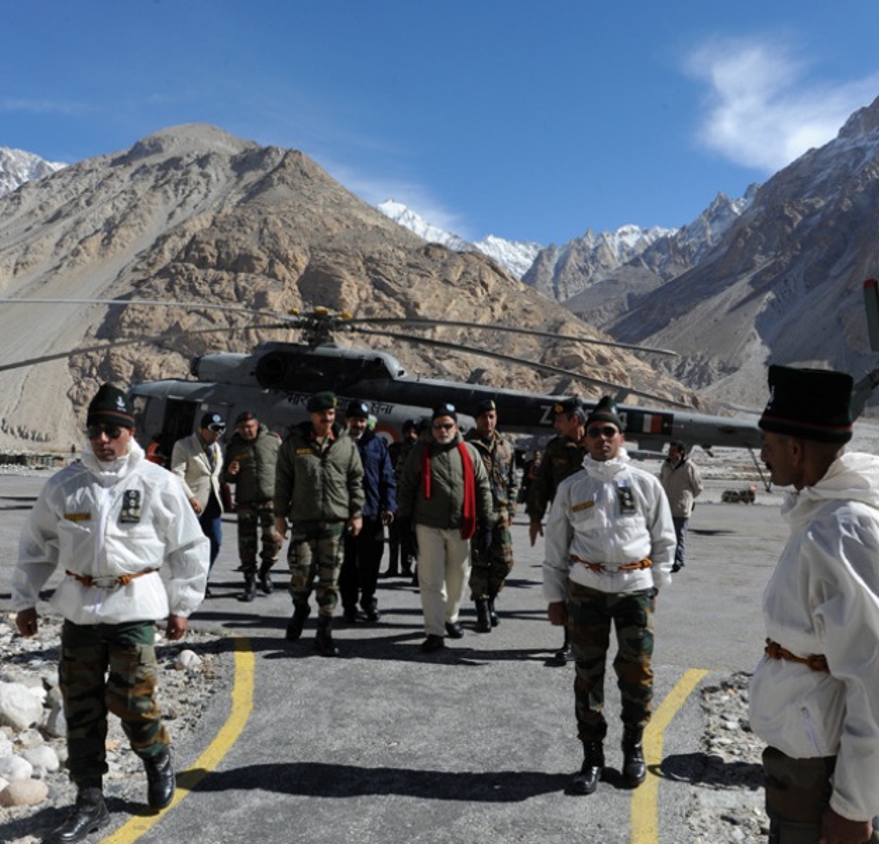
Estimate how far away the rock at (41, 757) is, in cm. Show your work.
Edge pixels: (24, 757), (58, 757)
Actual size ≈ 18.0 cm
Size in the image = 58 - 24 = 34 px
Focal length ≈ 790 px
Distance from the camera = focal length * actual size / size in the image = 790 * 18.0 / 34 = 418.2 cm
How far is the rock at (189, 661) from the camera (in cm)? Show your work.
Edge pixels: (173, 660), (201, 660)
Actual size ≈ 20.5 cm
Size in the image = 201 - 173 = 28 px
Distance from the camera = focal length * actual size / size in the image = 790 * 20.5 / 28 = 578.4 cm
